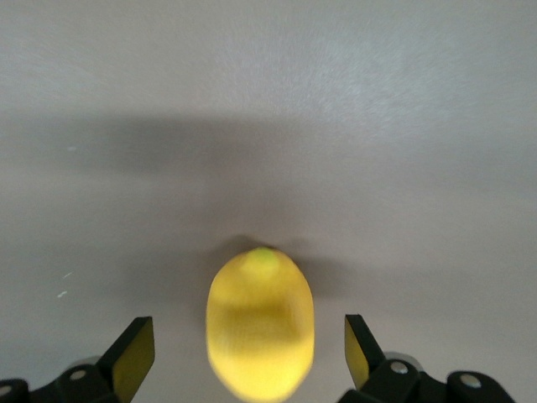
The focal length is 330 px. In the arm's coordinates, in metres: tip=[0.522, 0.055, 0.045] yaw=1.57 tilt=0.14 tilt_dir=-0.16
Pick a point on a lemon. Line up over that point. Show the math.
Lemon: at (259, 324)
Going straight down, the gripper lands at: (249, 321)
Error right in the image: about 0.005 m
Error up in the image: about -0.001 m
Image right, in the arm's axes = (cos(yaw), sin(yaw)) = (cos(1.57), sin(1.57)) = (0.001, 1.000)
Image up, in the arm's axes = (-sin(yaw), cos(yaw)) = (-1.000, 0.001)
Move = error right * image right + error up * image up = 0.005 * (0.001, 1.000) + (-0.001) * (-1.000, 0.001) = (0.001, 0.005) m
New position = tip + move = (0.522, 0.055) + (0.001, 0.005) = (0.523, 0.060) m
Distance to move = sqrt(0.001^2 + 0.005^2) = 0.005 m
Lined up already (within 0.02 m)? 0.005 < 0.02, so yes
